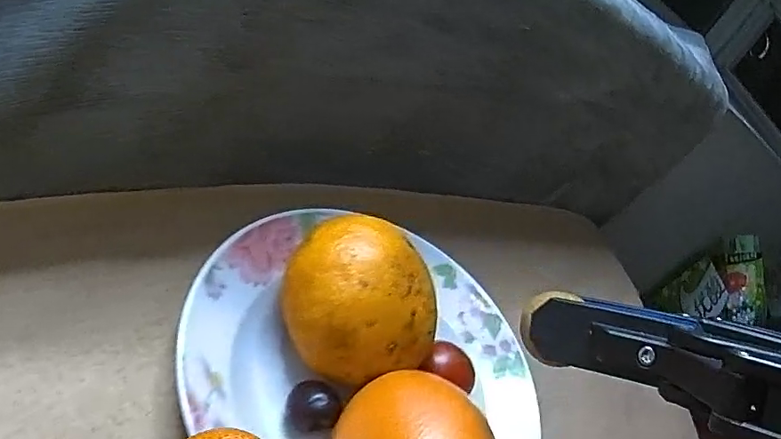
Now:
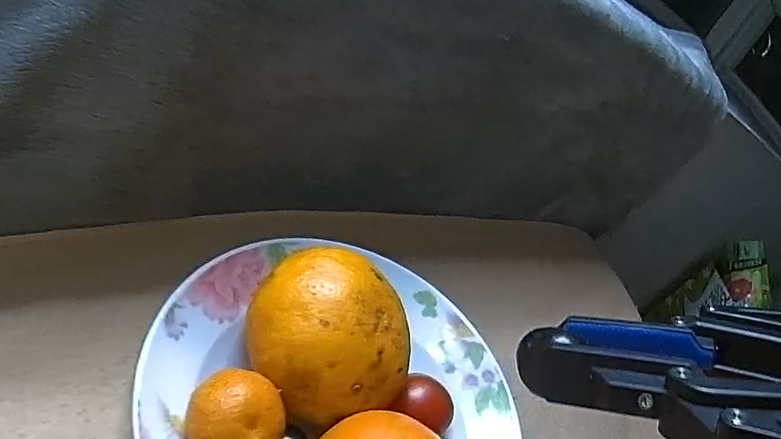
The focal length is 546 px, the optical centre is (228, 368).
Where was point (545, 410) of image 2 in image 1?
[558, 382]
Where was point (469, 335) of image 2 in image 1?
[487, 307]
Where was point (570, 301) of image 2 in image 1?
[578, 284]
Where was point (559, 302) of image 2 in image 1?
[567, 284]
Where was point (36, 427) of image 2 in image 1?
[73, 385]
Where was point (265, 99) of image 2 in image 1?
[304, 73]
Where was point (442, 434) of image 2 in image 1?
[469, 394]
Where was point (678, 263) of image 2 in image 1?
[676, 255]
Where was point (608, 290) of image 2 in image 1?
[613, 276]
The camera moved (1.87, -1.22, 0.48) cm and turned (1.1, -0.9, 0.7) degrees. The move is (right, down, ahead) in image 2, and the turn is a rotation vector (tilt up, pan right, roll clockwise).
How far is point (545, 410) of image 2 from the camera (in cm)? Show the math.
Match in image 1: (558, 382)
Lens distortion: too large to triangulate
Estimated depth ≈ 28.2 cm
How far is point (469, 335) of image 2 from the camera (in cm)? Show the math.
Match in image 1: (487, 307)
Lens distortion: too large to triangulate
Estimated depth ≈ 25.4 cm
